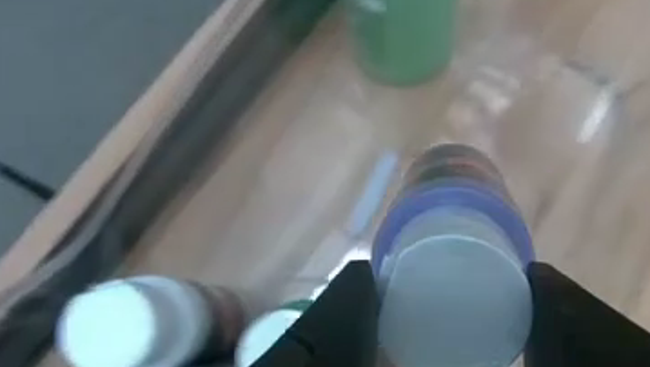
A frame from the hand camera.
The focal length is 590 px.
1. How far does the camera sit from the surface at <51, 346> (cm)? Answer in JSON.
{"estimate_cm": 28.7}
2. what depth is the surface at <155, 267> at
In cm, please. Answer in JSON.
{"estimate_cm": 28.8}
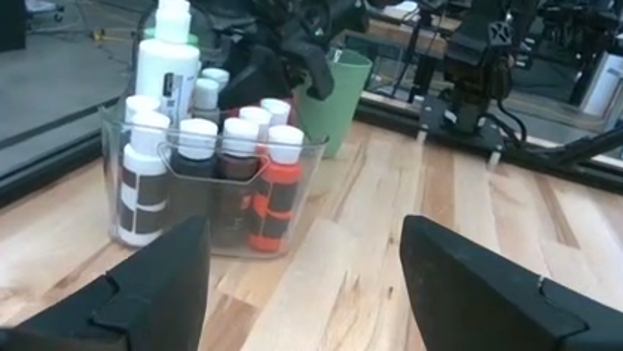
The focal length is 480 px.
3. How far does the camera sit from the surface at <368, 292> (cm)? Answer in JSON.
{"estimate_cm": 38.2}
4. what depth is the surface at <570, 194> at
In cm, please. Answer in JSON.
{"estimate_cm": 66.9}
